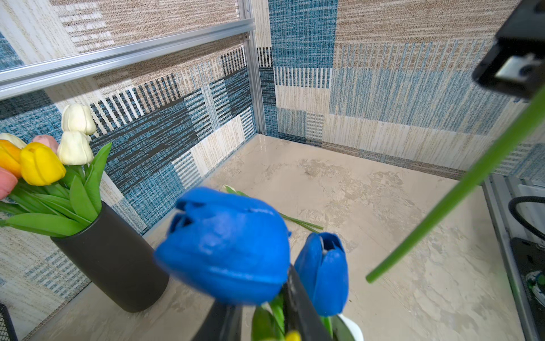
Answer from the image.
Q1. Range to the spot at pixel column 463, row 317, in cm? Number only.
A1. 31.1

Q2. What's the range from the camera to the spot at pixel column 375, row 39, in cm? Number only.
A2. 50.0

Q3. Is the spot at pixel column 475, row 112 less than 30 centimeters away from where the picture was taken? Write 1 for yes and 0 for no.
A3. 0

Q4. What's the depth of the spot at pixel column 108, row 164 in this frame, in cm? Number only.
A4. 43.8

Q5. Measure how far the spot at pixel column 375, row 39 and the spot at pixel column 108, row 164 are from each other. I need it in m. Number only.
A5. 0.720

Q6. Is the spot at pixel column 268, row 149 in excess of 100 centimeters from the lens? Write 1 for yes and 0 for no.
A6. 0

